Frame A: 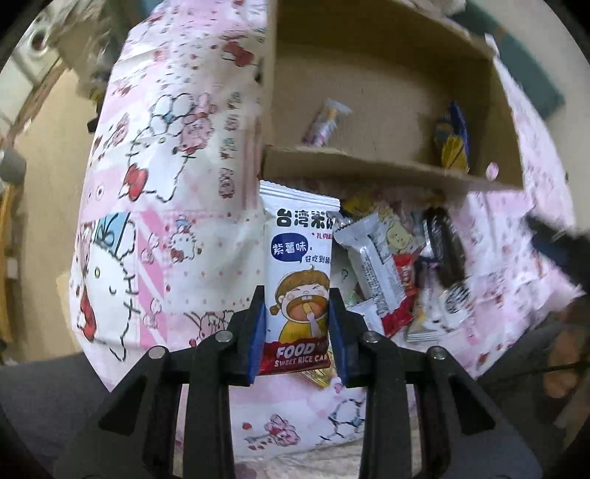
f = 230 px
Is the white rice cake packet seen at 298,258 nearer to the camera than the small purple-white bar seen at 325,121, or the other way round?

white rice cake packet

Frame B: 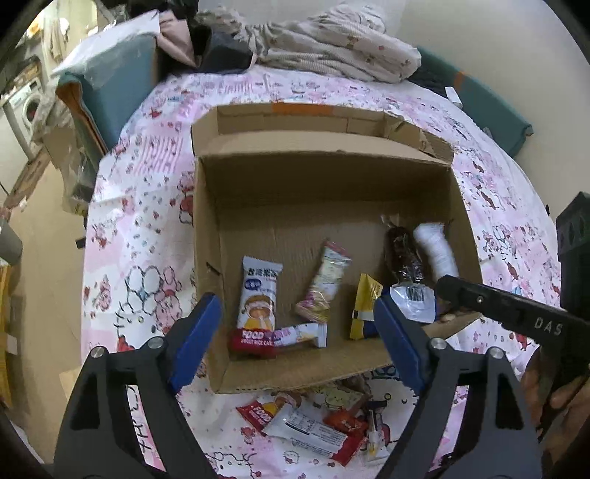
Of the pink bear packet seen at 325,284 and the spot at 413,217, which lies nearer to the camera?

pink bear packet seen at 325,284

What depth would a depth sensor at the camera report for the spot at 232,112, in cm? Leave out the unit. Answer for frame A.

20.6

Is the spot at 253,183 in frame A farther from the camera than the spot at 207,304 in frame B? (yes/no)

yes

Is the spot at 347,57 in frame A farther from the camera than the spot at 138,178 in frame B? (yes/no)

no

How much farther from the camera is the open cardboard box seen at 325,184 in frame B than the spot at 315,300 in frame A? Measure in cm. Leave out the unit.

13.7

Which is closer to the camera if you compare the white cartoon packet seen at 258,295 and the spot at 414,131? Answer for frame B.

white cartoon packet seen at 258,295

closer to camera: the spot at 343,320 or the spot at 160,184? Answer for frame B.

spot at 343,320

